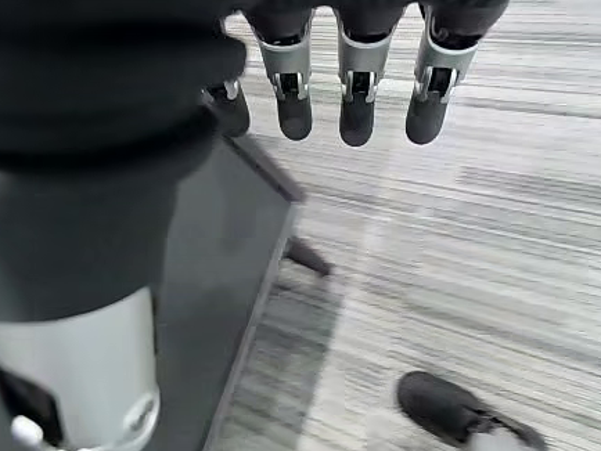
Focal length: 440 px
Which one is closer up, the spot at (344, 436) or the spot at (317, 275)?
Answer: The spot at (344, 436).
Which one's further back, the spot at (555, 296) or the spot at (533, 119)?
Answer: The spot at (533, 119).
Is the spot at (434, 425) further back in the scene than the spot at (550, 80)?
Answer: No.
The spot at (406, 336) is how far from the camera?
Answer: 24.5 inches.
